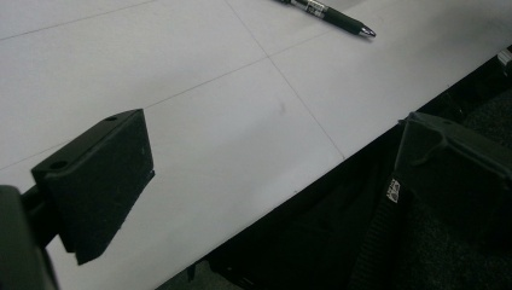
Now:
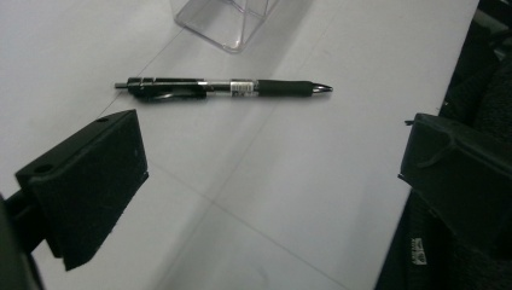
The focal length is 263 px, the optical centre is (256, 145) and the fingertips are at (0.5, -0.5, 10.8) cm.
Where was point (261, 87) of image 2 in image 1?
[327, 12]
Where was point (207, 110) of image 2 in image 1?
[286, 11]
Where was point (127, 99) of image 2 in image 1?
out of view
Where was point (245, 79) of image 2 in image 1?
[320, 2]
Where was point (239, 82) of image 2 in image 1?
[315, 2]
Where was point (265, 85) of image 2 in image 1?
[331, 11]
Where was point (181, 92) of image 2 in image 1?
out of view
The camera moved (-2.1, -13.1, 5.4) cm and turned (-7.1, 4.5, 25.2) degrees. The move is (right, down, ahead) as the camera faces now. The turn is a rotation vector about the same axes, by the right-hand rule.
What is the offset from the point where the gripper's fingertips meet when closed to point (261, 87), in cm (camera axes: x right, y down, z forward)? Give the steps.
Same point in image 1: (327, 12)
Lens distortion: small
With the camera's turn undone = (327, 12) rotated by (7.1, -4.5, -25.2) degrees = (236, -44)
Shift in y = -44 - 87 = -131 px
Pixels from centre = -44 - 145 = -189 px
Depth = (focal length × move down - pixels from centre × move ahead) / shift = (263 × (-13.1) - (-189) × 5.4) / (-131) = (-3445.3 - (-1020.6)) / (-131) = -2424.7 / (-131) = 18.5 cm
Right of the camera = (x - centre x) × depth / focal length = (261 - 256) × 18.5 / 263 = 0.4 cm
Down from the camera = (y - centre y) × depth / focal length = (87 - 145) × 18.5 / 263 = -4.1 cm
From the fingertips = (right, down, depth) - fingertips = (0.4, -4.1, 18.5) - (0.5, -0.5, 10.8) = (-0.1, -3.6, 7.7) cm
Between the fingers? no
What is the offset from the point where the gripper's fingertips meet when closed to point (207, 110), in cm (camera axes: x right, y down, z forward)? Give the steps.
Same point in image 1: (286, 11)
Lens distortion: small
With the camera's turn undone = (286, 11) rotated by (7.1, -4.5, -25.2) degrees = (195, -28)
Shift in y = -28 - 110 = -138 px
Pixels from centre = -28 - 145 = -173 px
Depth = (focal length × move down - pixels from centre × move ahead) / shift = (263 × (-13.1) - (-173) × 5.4) / (-138) = (-3445.3 - (-934.2)) / (-138) = -2511.1 / (-138) = 18.2 cm
Right of the camera = (x - centre x) × depth / focal length = (207 - 256) × 18.2 / 263 = -3.4 cm
Down from the camera = (y - centre y) × depth / focal length = (110 - 145) × 18.2 / 263 = -2.4 cm
From the fingertips = (right, down, depth) - fingertips = (-3.4, -2.4, 18.2) - (0.5, -0.5, 10.8) = (-3.9, -1.9, 7.4) cm
Between the fingers? no
